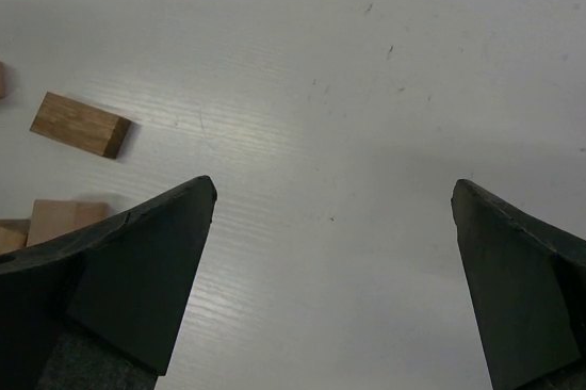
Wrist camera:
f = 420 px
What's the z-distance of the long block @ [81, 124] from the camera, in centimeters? Roughly 28.3 cm.
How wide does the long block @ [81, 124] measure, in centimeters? About 3.0 cm, judging by the image.
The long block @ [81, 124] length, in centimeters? Estimated 6.1 cm.
